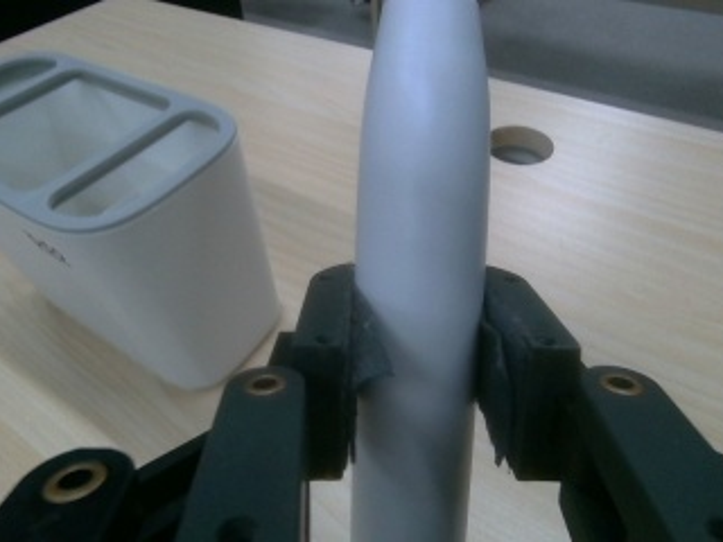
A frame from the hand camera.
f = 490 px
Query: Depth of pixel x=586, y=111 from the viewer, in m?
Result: 0.375
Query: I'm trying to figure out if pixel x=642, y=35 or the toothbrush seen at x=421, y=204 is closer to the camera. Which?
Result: toothbrush seen at x=421, y=204
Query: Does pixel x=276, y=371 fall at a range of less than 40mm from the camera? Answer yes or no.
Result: no
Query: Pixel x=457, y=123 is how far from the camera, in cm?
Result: 7.8
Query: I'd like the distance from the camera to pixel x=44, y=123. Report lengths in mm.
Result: 225
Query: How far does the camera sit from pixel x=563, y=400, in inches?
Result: 2.8
